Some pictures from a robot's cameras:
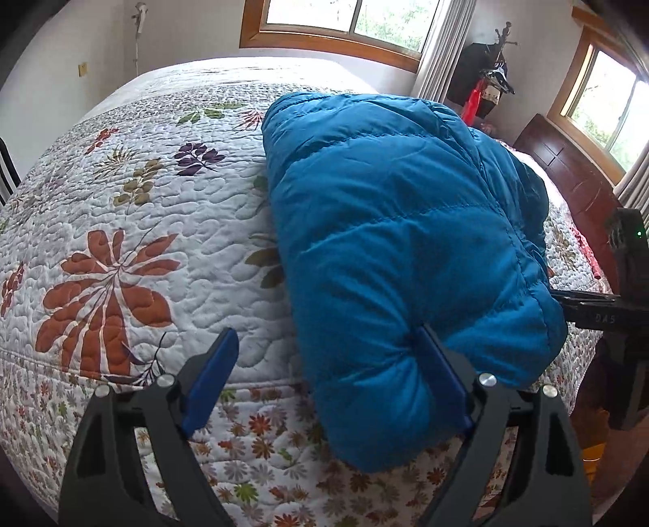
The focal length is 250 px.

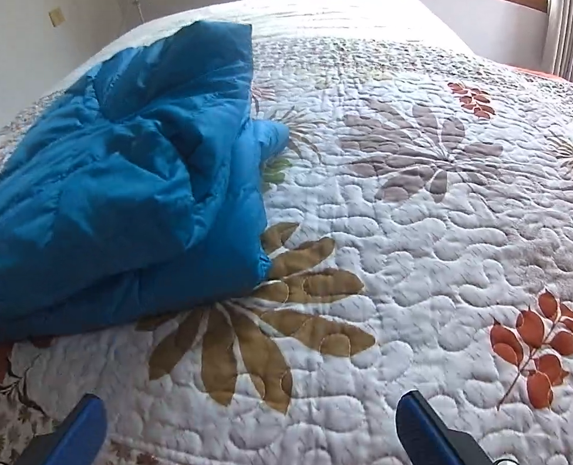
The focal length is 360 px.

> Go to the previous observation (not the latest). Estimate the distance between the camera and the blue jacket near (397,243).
5 inches
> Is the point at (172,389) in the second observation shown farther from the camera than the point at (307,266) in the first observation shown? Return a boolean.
true
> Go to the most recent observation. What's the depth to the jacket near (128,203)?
6 inches
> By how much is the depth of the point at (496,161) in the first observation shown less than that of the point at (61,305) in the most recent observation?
1 inch
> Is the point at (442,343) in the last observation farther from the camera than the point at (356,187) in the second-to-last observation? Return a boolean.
true
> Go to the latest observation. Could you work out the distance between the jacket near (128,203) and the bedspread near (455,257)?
7 inches
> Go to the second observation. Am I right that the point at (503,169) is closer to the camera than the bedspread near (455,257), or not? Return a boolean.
false
